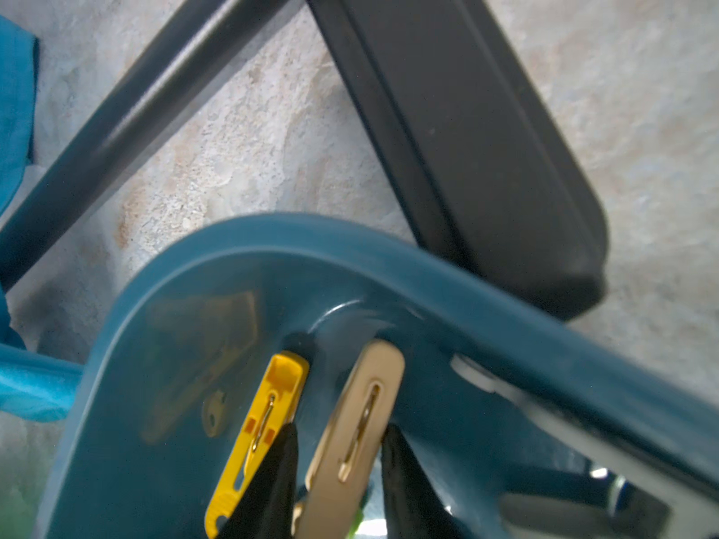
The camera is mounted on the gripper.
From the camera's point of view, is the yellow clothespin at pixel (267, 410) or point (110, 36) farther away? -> point (110, 36)
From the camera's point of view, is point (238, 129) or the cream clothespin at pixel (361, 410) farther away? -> point (238, 129)
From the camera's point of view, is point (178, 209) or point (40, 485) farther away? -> point (40, 485)
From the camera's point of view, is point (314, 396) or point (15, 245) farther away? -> point (15, 245)
